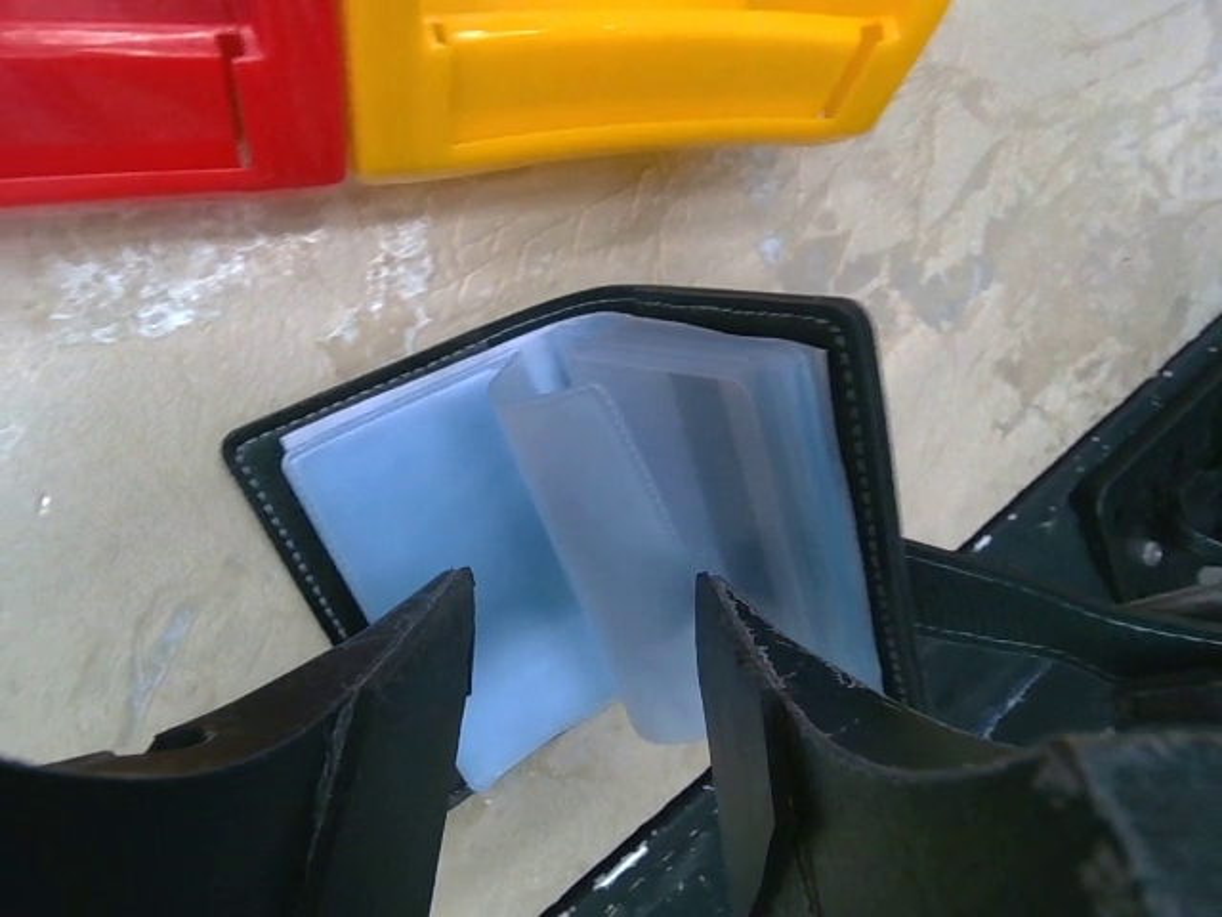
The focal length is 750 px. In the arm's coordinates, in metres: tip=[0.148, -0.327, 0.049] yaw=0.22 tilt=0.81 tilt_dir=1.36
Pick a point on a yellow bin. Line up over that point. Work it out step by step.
Yellow bin: at (461, 85)
Where the gripper would land: (538, 556)
Gap right in the image ~ -0.024 m
Gap up in the image ~ 0.089 m
Image right, in the arm's axes = (cos(yaw), sin(yaw)) = (cos(0.22), sin(0.22)) = (0.976, 0.218)
Image up, in the arm's axes = (-sin(yaw), cos(yaw)) = (-0.218, 0.976)
Move = gap right * image right + gap up * image up = -0.024 * (0.976, 0.218) + 0.089 * (-0.218, 0.976) = (-0.043, 0.082) m
New position = tip + move = (0.148, -0.327) + (-0.043, 0.082) = (0.105, -0.245) m
Distance to move = sqrt((-0.043)**2 + 0.082**2) = 0.093 m
Lined up already (within 0.02 m)? 0.093 >= 0.02, so no
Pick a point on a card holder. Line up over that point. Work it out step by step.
Card holder: at (613, 444)
Where the gripper would land: (538, 556)
Gap right in the image ~ 0.008 m
Gap up in the image ~ 0.029 m
Image right, in the arm's axes = (cos(yaw), sin(yaw)) = (cos(0.22), sin(0.22)) = (0.976, 0.218)
Image up, in the arm's axes = (-sin(yaw), cos(yaw)) = (-0.218, 0.976)
Move = gap right * image right + gap up * image up = 0.008 * (0.976, 0.218) + 0.029 * (-0.218, 0.976) = (0.001, 0.030) m
New position = tip + move = (0.148, -0.327) + (0.001, 0.030) = (0.149, -0.297) m
Distance to move = sqrt(0.001**2 + 0.030**2) = 0.030 m
Lined up already (within 0.02 m)? 0.030 >= 0.02, so no
